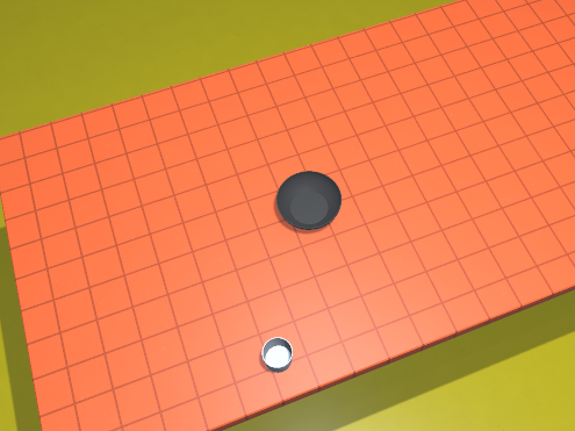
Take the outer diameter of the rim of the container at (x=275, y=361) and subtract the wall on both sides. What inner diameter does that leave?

~4.0 centimeters

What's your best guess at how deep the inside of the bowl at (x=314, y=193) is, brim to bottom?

~2.8 centimeters

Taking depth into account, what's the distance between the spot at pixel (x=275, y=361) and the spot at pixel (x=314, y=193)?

~27.6 centimeters

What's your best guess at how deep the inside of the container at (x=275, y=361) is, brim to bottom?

~2.9 centimeters

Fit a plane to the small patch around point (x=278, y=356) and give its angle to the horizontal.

~0°

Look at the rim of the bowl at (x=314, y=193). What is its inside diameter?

~10.0 centimeters

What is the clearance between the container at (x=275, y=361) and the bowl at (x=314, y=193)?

~17.3 centimeters

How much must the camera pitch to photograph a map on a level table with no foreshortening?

~28°

